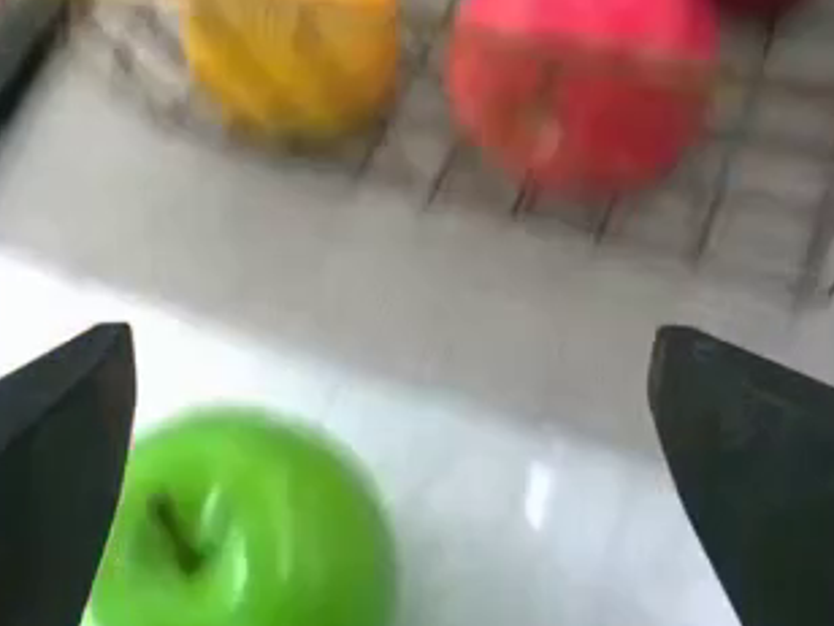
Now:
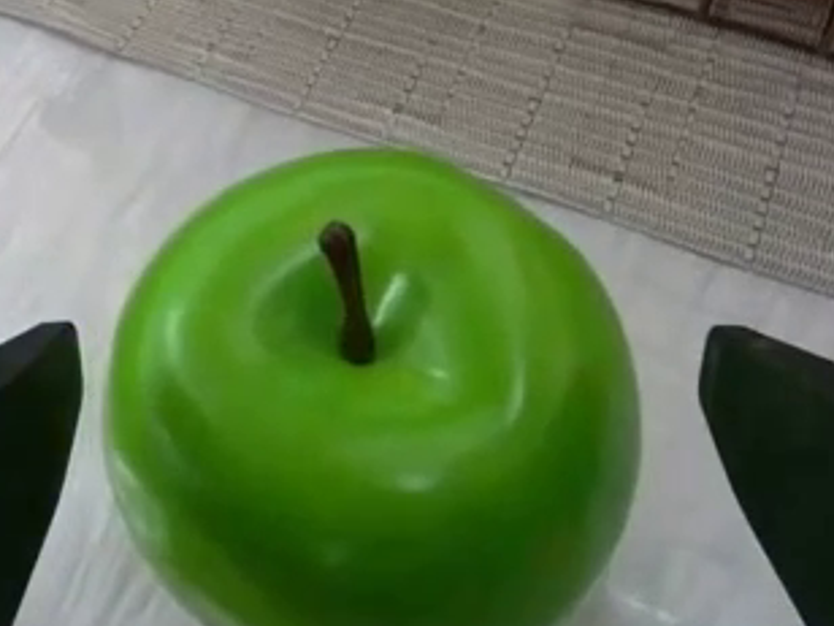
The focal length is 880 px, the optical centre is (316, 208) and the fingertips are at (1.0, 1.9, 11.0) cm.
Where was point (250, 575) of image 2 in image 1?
out of view
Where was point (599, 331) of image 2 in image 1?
[357, 533]
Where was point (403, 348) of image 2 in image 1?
[216, 560]
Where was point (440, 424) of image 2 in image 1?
[240, 612]
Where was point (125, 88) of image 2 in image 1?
[98, 299]
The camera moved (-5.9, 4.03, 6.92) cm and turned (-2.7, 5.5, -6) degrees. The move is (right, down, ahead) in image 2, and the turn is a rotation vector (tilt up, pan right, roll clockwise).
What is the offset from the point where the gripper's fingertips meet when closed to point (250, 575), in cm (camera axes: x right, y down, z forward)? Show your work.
Same point in image 1: out of view, so can't triangulate
Estimated depth ≈ 10.2 cm
Right of the camera = (x - centre x) · depth / focal length = (250 - 316) · 10.2 / 880 = -0.8 cm
Down from the camera = (y - centre y) · depth / focal length = (575 - 208) · 10.2 / 880 = 4.3 cm
From the fingertips = (right, down, depth) - fingertips = (-0.8, 4.3, 10.2) - (1.0, 1.9, 11.0) = (-1.8, 2.4, -0.8) cm
Between the fingers? no
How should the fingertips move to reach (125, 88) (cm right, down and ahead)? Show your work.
Same point in image 1: (98, 299)
Lens distortion: small
Without the rotation = (98, 299) rotated by (2.7, -5.5, 6) degrees = (0, 231)
Shift in y = 231 - 88 = 143 px
Pixels from centre = 231 - 208 = 23 px
Depth = (focal length · move down - pixels from centre · move ahead) / shift = (880 · 4.03 - 23 · 6.92) / 143 = (3546.4 - 159.16) / 143 = 3387.24 / 143 = 23.7 cm
Right of the camera = (x - centre x) · depth / focal length = (125 - 316) · 23.7 / 880 = -5.1 cm
Down from the camera = (y - centre y) · depth / focal length = (88 - 208) · 23.7 / 880 = -3.2 cm
From the fingertips = (right, down, depth) - fingertips = (-5.1, -3.2, 23.7) - (1.0, 1.9, 11.0) = (-6.1, -5.1, 12.7) cm
Between the fingers? no
